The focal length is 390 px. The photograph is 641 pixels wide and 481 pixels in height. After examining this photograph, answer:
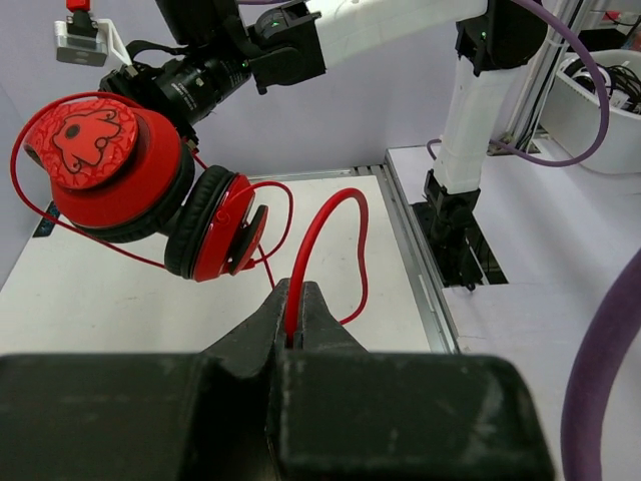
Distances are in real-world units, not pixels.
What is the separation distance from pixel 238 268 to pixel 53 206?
72.3 cm

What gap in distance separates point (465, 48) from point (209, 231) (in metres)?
0.397

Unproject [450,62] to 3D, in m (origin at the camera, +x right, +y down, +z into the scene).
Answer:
(0.275, -0.364, 0.782)

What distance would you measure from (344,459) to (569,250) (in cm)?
83.2

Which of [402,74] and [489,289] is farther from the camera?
[402,74]

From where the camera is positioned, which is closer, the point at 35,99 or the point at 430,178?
the point at 430,178

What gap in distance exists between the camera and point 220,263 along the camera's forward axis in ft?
0.883

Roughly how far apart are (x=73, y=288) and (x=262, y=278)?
0.325 metres

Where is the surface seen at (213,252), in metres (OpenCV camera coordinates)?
(-0.065, 0.005, 0.259)

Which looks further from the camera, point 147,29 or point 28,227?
point 28,227

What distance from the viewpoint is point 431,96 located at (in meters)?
0.834

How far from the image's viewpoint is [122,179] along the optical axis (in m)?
0.218

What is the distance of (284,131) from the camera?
0.841 meters

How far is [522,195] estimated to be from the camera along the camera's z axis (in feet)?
2.679

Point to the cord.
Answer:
(346,191)

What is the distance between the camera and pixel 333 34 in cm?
39.6

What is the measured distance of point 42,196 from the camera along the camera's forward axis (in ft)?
2.657

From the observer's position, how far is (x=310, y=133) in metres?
0.853
